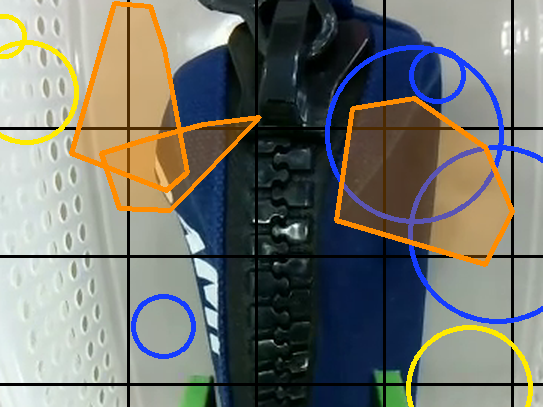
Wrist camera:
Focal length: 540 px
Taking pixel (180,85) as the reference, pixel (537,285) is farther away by 8 cm.
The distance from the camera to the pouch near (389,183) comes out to 13 cm.
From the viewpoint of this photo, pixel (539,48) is 19 cm away.
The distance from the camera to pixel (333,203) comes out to 12 cm.
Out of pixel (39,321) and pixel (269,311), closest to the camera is pixel (269,311).
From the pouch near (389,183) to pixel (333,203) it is 2 cm.
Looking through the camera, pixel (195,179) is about 12 cm away.
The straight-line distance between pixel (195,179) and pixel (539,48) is 15 cm.
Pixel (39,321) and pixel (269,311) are 11 cm apart.
